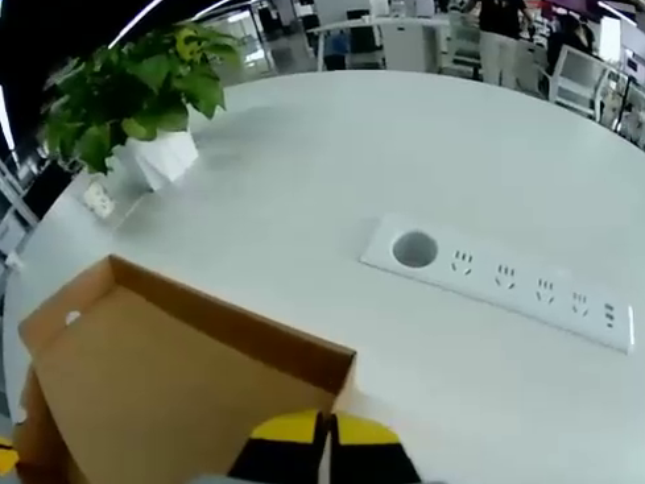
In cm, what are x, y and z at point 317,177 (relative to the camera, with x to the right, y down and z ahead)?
(-0.7, -8.3, 34.9)

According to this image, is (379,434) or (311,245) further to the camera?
(311,245)

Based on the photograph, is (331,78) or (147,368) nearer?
(147,368)

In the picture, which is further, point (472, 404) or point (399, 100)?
point (399, 100)

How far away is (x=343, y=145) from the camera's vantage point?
1.279 ft

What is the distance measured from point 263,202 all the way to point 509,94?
0.612 metres

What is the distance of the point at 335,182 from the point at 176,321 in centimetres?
23.4

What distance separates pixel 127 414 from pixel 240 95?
0.849m

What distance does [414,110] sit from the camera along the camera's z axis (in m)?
0.441

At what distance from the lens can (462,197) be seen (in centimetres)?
27.8

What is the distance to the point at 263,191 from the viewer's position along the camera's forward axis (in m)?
0.355

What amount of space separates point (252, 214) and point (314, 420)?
272 millimetres

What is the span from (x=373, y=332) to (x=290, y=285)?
0.088 metres

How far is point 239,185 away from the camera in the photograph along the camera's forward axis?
381mm

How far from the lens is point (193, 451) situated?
0.119 meters

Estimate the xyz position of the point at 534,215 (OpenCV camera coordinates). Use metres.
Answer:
(0.234, -0.039, 0.242)

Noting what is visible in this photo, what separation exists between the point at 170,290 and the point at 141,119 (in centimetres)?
27.5

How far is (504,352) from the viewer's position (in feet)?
0.544

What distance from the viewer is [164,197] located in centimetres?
42.8

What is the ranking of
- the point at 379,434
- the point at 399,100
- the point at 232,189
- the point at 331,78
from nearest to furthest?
the point at 379,434, the point at 232,189, the point at 399,100, the point at 331,78

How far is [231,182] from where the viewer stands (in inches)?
15.40

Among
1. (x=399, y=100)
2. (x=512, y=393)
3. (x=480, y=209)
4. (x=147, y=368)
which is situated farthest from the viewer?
(x=399, y=100)

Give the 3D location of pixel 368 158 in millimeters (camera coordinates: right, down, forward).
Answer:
(60, -112, 355)
